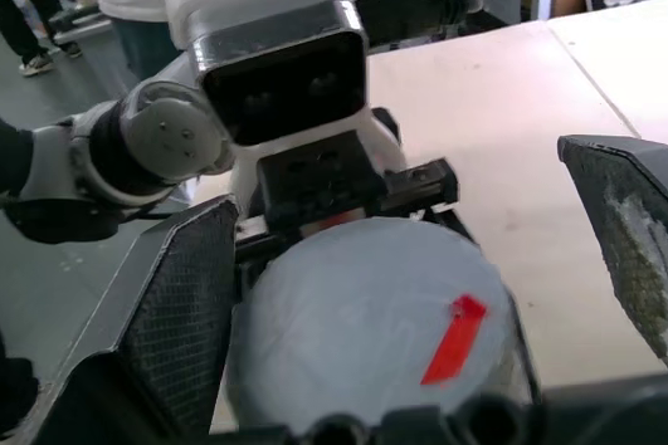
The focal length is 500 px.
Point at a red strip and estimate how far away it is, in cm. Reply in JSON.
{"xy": [450, 357], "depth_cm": 7.8}
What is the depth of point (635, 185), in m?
0.074
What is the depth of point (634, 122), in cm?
44.8
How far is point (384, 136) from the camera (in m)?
0.159
